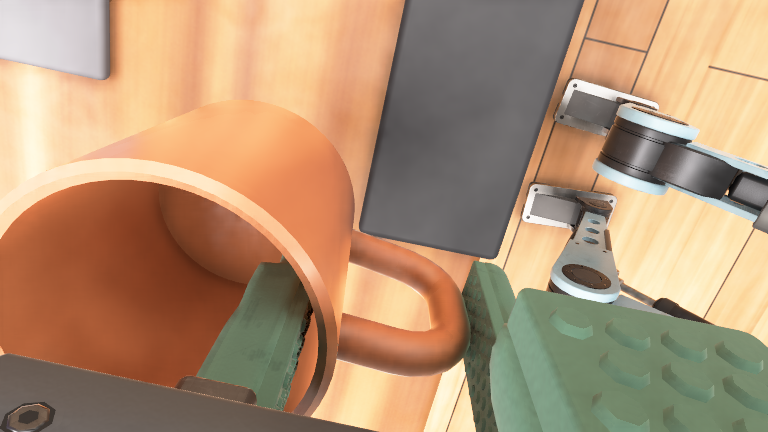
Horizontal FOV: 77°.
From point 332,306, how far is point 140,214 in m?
0.093

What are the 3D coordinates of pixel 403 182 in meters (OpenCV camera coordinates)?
(0.011, -0.020, 0.287)

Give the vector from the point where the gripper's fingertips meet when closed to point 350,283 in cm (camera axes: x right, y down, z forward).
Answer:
(-2.6, 2.9, 17.7)

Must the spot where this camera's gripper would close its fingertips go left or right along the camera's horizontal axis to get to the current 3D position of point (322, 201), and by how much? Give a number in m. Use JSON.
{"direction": "left", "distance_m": 0.019}

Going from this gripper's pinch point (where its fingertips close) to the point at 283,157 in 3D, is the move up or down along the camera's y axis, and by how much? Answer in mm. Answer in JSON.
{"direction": "up", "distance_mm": 31}

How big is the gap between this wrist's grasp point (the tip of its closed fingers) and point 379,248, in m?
0.010

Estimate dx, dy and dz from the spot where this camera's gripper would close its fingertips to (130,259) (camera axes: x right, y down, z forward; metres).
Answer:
(-0.082, -0.003, -0.001)

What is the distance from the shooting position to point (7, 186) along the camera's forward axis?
1.014 feet

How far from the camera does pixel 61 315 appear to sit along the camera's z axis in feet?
0.396

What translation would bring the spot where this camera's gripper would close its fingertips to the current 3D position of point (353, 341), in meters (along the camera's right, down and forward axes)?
(-0.011, 0.012, -0.039)

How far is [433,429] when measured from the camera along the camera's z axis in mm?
1377

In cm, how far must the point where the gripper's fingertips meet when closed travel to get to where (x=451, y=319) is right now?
2.9

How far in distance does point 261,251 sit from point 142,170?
0.093 metres

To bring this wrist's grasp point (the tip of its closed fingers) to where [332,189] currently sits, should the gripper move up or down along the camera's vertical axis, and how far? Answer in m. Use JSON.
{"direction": "up", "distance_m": 0.024}

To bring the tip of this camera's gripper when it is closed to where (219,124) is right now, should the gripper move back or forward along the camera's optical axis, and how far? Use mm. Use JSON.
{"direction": "back", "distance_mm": 32}

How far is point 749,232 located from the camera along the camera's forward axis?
1.114m

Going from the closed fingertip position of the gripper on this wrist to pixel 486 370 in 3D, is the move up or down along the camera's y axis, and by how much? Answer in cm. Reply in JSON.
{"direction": "down", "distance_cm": 1.9}

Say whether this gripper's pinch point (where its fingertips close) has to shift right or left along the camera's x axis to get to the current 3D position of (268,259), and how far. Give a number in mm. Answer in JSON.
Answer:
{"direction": "left", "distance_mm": 46}

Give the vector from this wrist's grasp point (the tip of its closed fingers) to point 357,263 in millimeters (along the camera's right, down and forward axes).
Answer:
(-12, -1, 8)

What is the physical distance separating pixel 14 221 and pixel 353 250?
0.293ft
